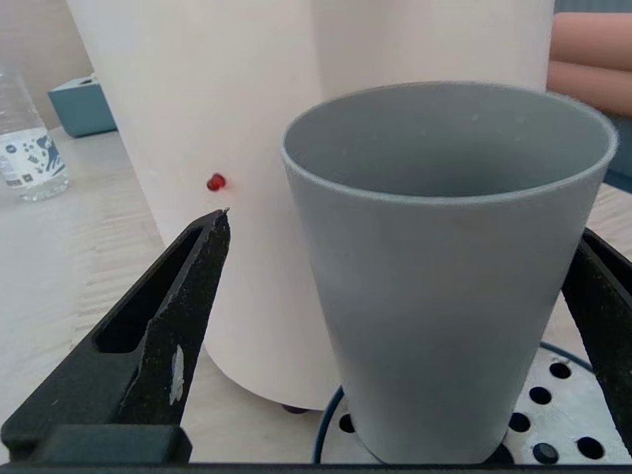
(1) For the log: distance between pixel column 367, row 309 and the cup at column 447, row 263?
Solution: 0.02 m or so.
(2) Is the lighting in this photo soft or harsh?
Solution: Soft
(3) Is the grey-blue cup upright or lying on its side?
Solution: Upright
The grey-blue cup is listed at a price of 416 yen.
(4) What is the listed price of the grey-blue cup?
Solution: The cup is listed at 416 yen.
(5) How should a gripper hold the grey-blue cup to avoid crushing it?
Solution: Gently, by its sides
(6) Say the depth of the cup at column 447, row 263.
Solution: The depth is 0.07 m.
